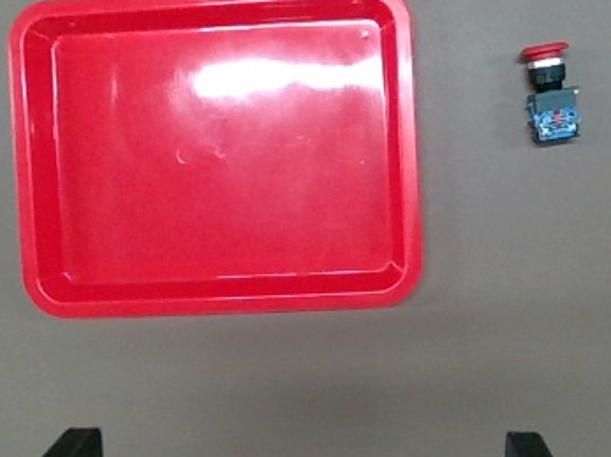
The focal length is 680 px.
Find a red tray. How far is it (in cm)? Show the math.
Position in the image: (215, 153)
Opposite edges: (16, 162), (413, 141)
Apparent size = √((413 − 16)² + (162 − 141)²) = 398 px
Physical size ≈ 32.6 cm
Distance from the camera = focal length × physical size ÷ apparent size = 680 × 32.6 ÷ 398 = 55.7 cm
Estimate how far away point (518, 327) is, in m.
0.58
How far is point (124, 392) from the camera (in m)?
0.59
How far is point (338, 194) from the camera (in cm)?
57.8
